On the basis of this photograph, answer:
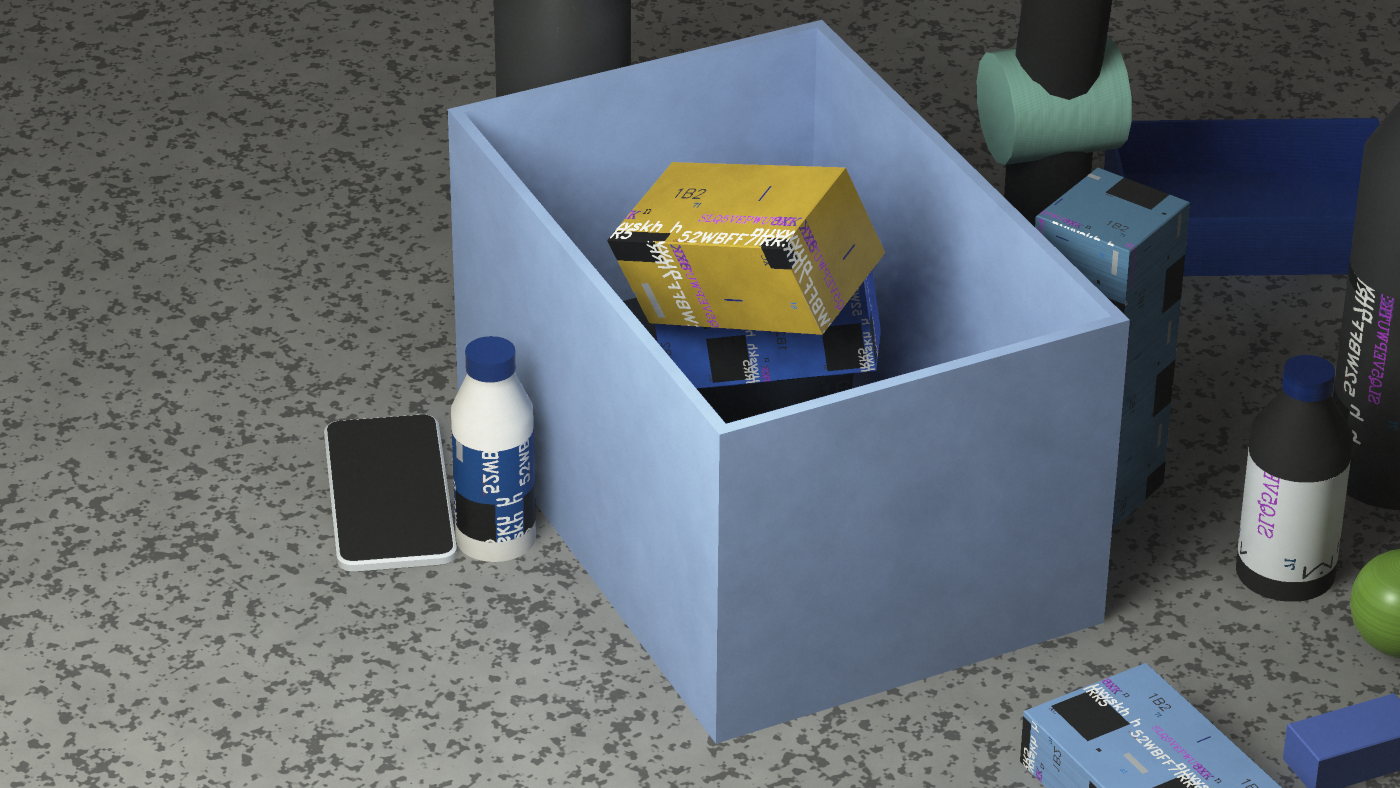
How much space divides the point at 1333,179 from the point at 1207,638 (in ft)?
1.753

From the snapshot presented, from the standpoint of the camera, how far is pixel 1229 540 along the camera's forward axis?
2.385 meters

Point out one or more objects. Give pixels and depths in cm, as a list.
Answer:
- tray [1255, 189]: 271.3 cm

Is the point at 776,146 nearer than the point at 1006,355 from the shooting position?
No

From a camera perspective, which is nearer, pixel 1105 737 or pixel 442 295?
pixel 1105 737

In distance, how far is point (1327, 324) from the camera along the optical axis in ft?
8.466

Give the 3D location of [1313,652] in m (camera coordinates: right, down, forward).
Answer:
(0.366, 0.154, 2.295)

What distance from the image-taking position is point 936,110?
9.200ft

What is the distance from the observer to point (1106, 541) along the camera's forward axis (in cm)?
228.0

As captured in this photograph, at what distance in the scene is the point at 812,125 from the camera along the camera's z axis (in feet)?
8.208

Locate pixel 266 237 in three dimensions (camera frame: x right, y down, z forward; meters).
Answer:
(-0.299, -0.108, 2.659)

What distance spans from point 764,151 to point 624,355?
336 mm

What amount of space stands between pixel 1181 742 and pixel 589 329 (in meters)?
0.416

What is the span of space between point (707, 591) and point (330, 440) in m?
0.375

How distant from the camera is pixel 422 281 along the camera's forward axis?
261.6cm

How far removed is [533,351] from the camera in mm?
2342

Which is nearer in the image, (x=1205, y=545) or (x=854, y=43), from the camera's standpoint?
(x=1205, y=545)

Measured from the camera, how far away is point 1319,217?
2.604 meters
